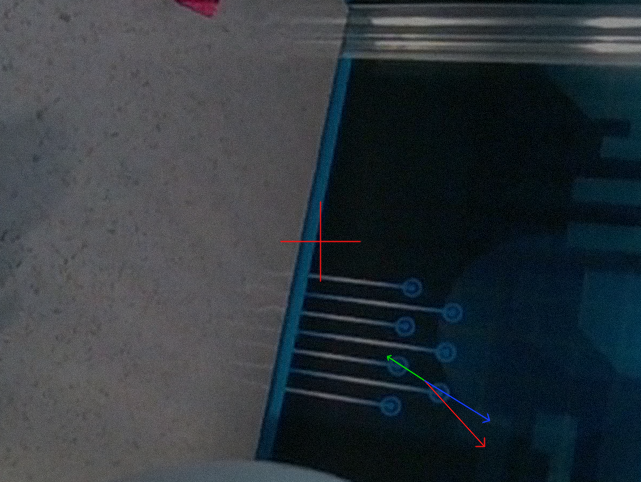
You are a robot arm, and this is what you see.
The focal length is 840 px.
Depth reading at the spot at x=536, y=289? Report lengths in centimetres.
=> 75.2
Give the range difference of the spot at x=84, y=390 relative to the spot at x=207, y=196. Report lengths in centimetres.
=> -12.8
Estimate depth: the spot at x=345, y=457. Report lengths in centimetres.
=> 72.5
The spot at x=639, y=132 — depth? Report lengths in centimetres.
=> 78.9
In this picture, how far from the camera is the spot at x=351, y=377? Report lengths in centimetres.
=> 75.3
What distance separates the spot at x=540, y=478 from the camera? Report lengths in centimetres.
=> 69.1
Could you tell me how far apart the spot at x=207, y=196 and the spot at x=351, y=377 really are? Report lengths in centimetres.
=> 29.5
